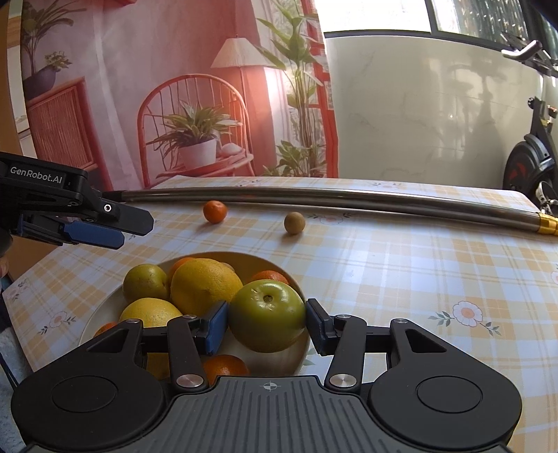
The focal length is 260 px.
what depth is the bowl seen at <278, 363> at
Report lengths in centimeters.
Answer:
17 centimeters.
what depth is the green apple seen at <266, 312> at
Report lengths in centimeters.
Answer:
12 centimeters.
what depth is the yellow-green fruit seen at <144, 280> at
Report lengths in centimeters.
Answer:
21 centimeters.
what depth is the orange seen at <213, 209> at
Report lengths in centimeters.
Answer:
38 centimeters.
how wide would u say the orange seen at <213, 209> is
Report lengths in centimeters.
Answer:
3 centimeters.
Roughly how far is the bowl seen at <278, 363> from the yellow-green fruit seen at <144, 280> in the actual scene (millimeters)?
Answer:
135 millimeters.
